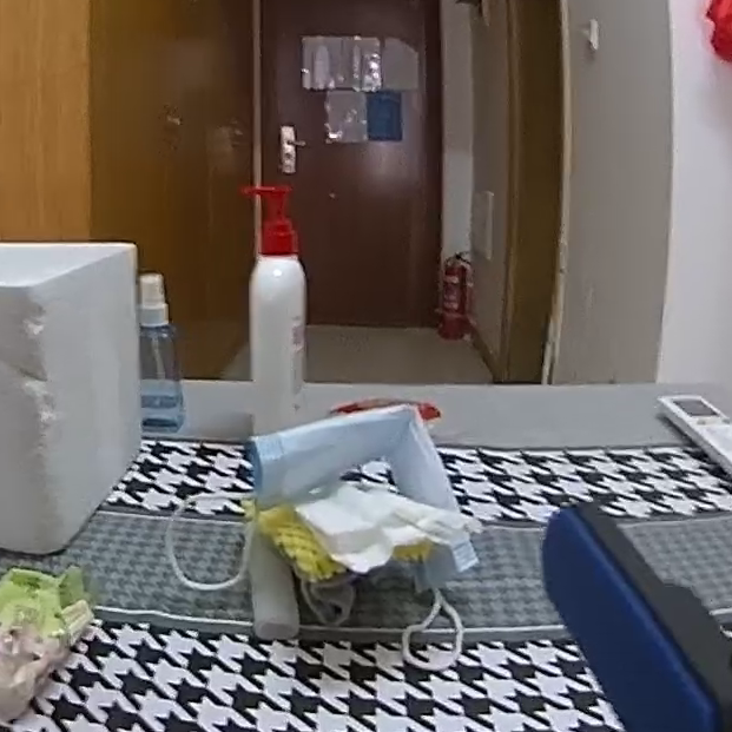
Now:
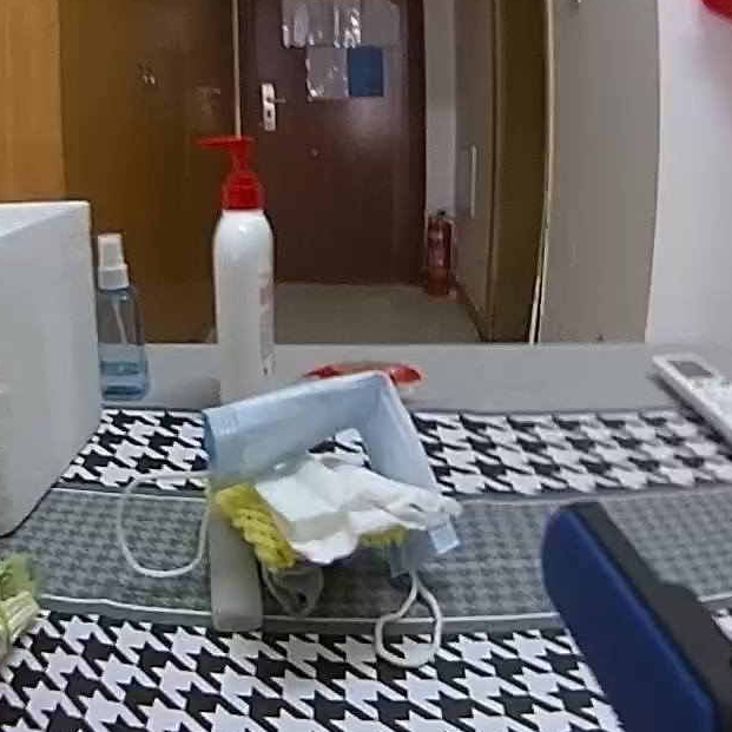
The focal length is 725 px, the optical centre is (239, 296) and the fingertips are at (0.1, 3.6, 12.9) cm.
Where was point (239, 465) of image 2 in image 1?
[281, 488]
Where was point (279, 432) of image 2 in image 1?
[318, 458]
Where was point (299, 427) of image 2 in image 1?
[336, 454]
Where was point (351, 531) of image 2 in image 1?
[386, 543]
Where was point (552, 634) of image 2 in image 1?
[561, 643]
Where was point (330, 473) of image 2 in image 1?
[363, 495]
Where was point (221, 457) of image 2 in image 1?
[265, 480]
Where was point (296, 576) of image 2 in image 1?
[331, 589]
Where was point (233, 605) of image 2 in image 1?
[273, 615]
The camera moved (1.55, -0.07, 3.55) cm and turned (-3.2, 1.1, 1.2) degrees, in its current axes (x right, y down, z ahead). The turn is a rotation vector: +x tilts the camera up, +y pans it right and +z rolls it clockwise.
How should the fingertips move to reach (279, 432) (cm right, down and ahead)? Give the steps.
Same point in image 1: (318, 458)
Lens distortion: small
Without the rotation = (318, 458) rotated by (3.2, -1.1, -1.2) degrees = (306, 414)
Disparity in x = 306 − 279 = 27 px
Pixels from centre = 306 − 239 = 67 px
Depth = (focal length × move right − pixels from centre × move ahead) / disparity = (725 × 1.55 − 67 × 3.55) / 27 = (1123.75 − 237.85) / 27 = 885.9 / 27 = 32.8 cm
Right of the camera = (x − centre x) × depth / focal length = (279 − 239) × 32.8 / 725 = 1.8 cm
Down from the camera = (y − centre y) × depth / focal length = (432 − 296) × 32.8 / 725 = 6.2 cm
From the fingertips = (right, down, depth) − fingertips = (1.8, 6.2, 32.8) − (0.1, 3.6, 12.9) = (1.7, 2.6, 19.9) cm
Between the fingers? no
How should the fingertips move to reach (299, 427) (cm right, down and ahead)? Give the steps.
Same point in image 1: (336, 454)
Lens distortion: small
Without the rotation = (336, 454) rotated by (3.2, -1.1, -1.2) degrees = (324, 410)
Disparity in x = 324 − 299 = 25 px
Pixels from centre = 324 − 239 = 85 px
Depth = (focal length × move right − pixels from centre × move ahead) / disparity = (725 × 1.55 − 85 × 3.55) / 25 = (1123.75 − 301.75) / 25 = 822 / 25 = 32.9 cm
Right of the camera = (x − centre x) × depth / focal length = (299 − 239) × 32.9 / 725 = 2.7 cm
Down from the camera = (y − centre y) × depth / focal length = (427 − 296) × 32.9 / 725 = 5.9 cm
From the fingertips = (right, down, depth) − fingertips = (2.7, 5.9, 32.9) − (0.1, 3.6, 12.9) = (2.6, 2.3, 20.0) cm
Between the fingers? no
